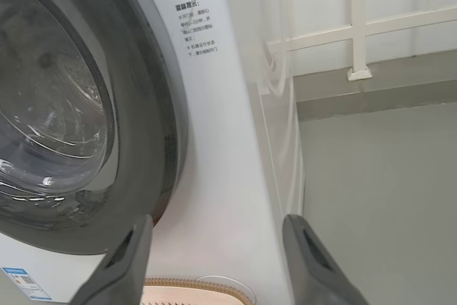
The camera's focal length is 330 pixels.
Horizontally in the image, is the white railing @ (352,33) on the left or the right of the basket @ (211,304)?

right

Is the warning sticker @ (193,14) narrow enough for the fingers, given they open to 1.8 cm? Answer yes or no.

no

On screen, must the warning sticker @ (193,14) move down or up to reach the basket @ (211,304)?

down

To be at the basket @ (211,304), must the white railing @ (352,33) go farther from the camera or closer to it?

closer

Horizontally in the photo, is the path from the white railing @ (352,33) to the warning sticker @ (193,14) to the right or to the left?

left

which direction in depth does the basket @ (211,304) travel to get to the warning sticker @ (193,14): farther from the camera or closer to it?

closer

in the photo, does the basket @ (211,304) have to go down or up to get to the white railing @ (352,33)?

up

